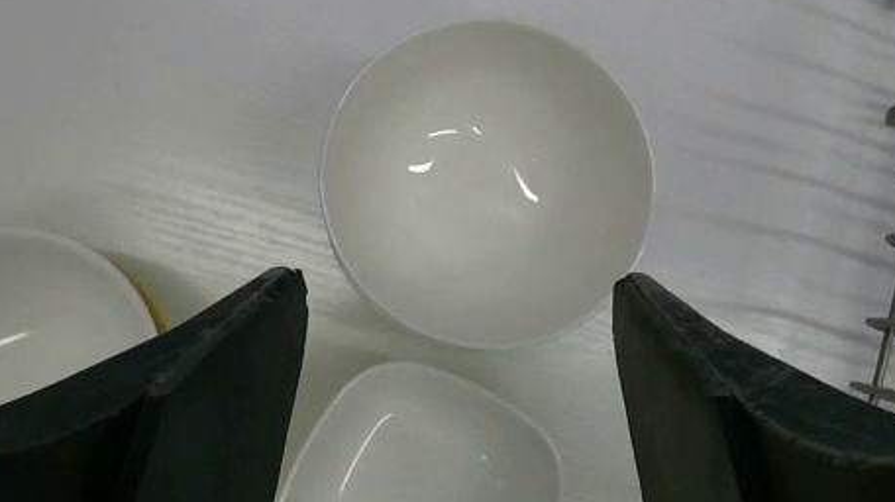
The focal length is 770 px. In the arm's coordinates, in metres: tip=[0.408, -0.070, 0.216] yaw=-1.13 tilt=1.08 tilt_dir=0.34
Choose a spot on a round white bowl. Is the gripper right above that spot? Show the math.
Round white bowl: pixel (489, 177)
Going straight down, the gripper lands at: (413, 312)
Offset right in the image: about 0.037 m
Offset up in the image: about 0.061 m
Image right, in the arm's axes = (cos(yaw), sin(yaw)) = (cos(-1.13), sin(-1.13)) = (0.427, -0.904)
Image up, in the arm's axes = (-sin(yaw), cos(yaw)) = (0.904, 0.427)
Move = offset right * image right + offset up * image up = 0.037 * (0.427, -0.904) + 0.061 * (0.904, 0.427) = (0.071, -0.007) m
Goal = tip + move = (0.408, -0.070) + (0.071, -0.007) = (0.479, -0.077) m
Length of the move = sqrt(0.071^2 + (-0.007)^2) = 0.071 m
Lined up (within 0.02 m)? 0.071 >= 0.02, so no
